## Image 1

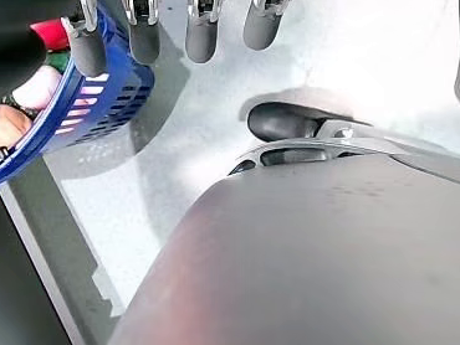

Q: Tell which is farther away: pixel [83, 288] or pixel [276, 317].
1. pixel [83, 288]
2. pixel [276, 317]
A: 1
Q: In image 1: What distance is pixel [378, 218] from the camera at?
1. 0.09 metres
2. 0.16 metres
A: 2
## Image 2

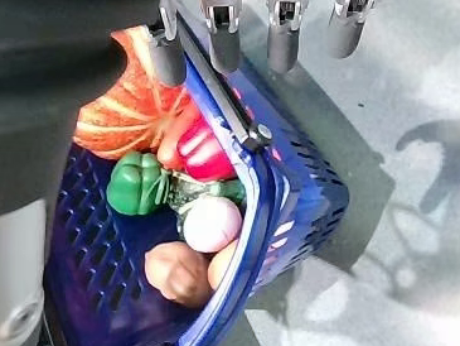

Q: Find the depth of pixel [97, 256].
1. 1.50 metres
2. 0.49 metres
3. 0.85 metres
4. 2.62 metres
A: 2
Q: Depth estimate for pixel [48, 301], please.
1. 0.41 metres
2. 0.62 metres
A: 1
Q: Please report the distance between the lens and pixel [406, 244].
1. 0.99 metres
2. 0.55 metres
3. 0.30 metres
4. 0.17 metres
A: 2
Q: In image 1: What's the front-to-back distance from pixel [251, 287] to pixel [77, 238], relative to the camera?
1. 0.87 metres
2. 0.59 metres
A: 2
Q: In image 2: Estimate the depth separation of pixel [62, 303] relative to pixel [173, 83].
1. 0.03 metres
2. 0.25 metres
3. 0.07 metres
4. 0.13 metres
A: 2
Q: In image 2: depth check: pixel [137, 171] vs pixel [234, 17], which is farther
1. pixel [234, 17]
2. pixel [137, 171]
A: 2
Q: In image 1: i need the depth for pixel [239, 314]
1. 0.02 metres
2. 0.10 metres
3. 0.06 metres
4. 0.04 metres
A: 2
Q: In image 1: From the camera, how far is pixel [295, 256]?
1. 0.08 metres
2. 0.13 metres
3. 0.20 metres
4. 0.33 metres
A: 2
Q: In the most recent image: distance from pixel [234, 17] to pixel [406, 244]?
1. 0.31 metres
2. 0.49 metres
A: 2
